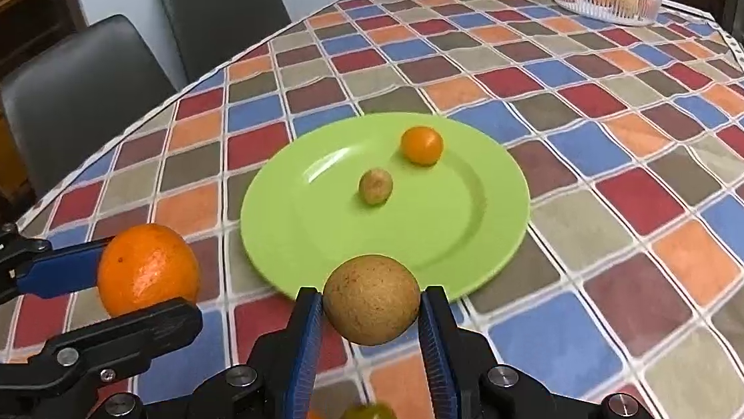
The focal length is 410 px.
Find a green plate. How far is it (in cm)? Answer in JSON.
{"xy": [451, 220], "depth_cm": 29.9}
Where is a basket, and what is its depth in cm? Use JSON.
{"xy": [629, 0], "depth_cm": 60.5}
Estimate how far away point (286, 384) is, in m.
0.076
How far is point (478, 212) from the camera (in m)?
0.296
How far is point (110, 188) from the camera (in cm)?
39.4
